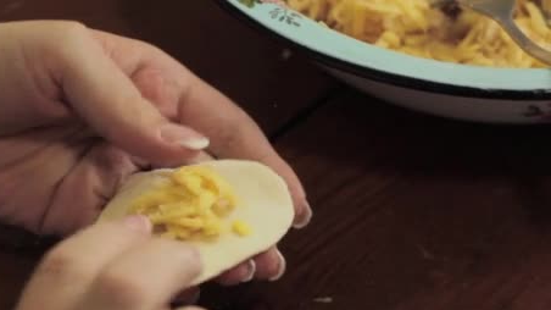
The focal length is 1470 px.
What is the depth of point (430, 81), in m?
0.608
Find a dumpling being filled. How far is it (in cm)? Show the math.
Location: (211, 209)
Edge pixels: (113, 199), (291, 216)
Apparent size = sqrt((291 - 113)^2 + (216 - 199)^2) = 179 px
Actual size: about 7.3 cm
Distance = focal length * actual size / apparent size = 1470 * 7.3 / 179 = 59.9 cm
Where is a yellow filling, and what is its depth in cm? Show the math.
Location: (190, 205)
Edge pixels: (134, 200), (249, 226)
Apparent size = sqrt((249 - 134)^2 + (226 - 200)^2) = 118 px
Actual size: about 4.8 cm
Distance = focal length * actual size / apparent size = 1470 * 4.8 / 118 = 59.8 cm
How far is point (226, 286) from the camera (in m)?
0.615
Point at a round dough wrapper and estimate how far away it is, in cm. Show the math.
Location: (251, 209)
Edge pixels: (107, 204), (293, 216)
Apparent size = sqrt((293 - 107)^2 + (216 - 204)^2) = 186 px
Actual size: about 7.7 cm
Distance = focal length * actual size / apparent size = 1470 * 7.7 / 186 = 60.9 cm
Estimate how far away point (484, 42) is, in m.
0.684
